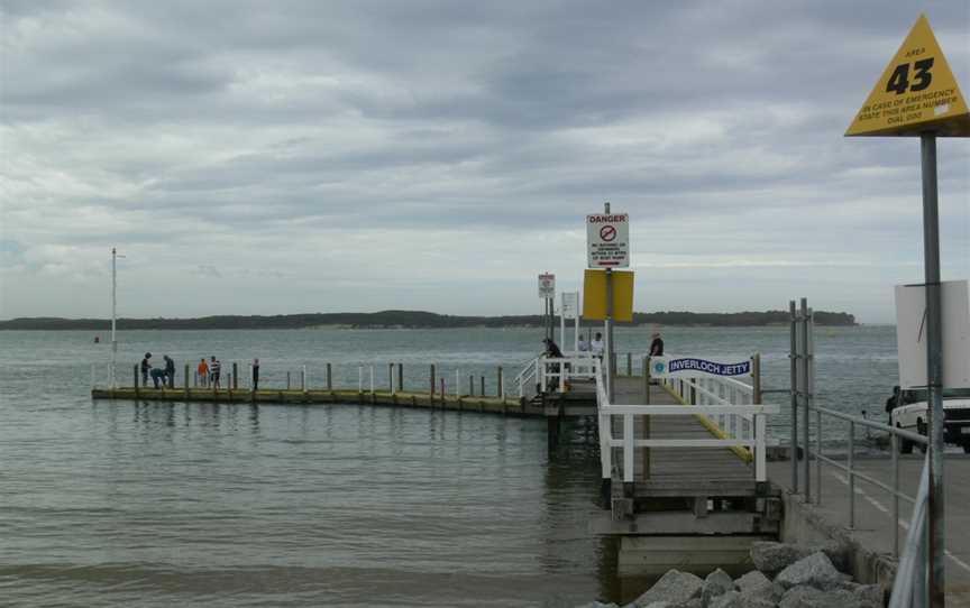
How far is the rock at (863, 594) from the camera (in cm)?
708.6
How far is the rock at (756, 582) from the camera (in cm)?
816.4
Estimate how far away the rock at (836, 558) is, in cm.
820.3
